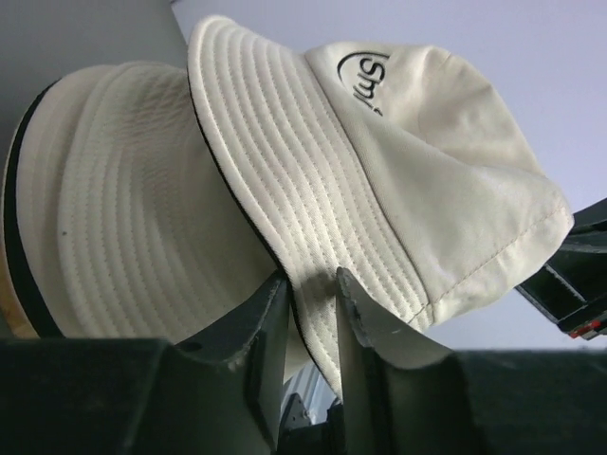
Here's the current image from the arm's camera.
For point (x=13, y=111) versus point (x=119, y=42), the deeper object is point (x=119, y=42).
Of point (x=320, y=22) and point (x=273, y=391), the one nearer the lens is point (x=273, y=391).
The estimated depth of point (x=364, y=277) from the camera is 15.4 cm.
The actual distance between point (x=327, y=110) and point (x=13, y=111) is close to 27.7 cm.
